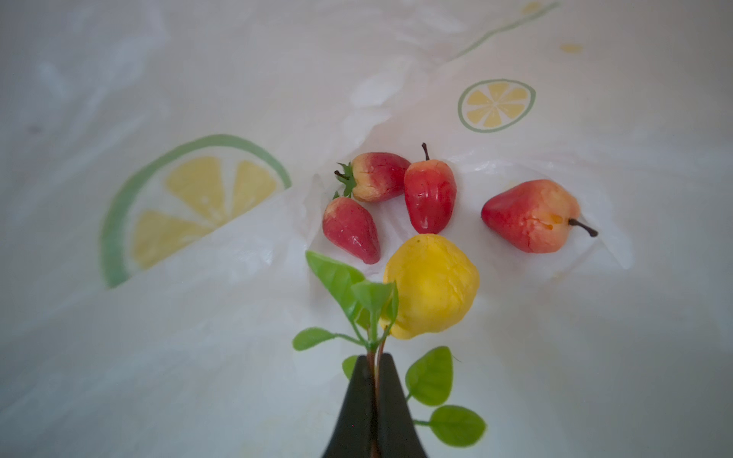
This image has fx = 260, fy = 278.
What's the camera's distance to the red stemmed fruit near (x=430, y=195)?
9.4 inches
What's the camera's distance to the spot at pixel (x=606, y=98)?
11.3 inches
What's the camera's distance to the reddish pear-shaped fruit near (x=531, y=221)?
7.8 inches
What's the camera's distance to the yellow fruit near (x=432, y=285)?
4.9 inches
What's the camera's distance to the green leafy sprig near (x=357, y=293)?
4.4 inches
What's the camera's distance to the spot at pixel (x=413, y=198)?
9.7 inches
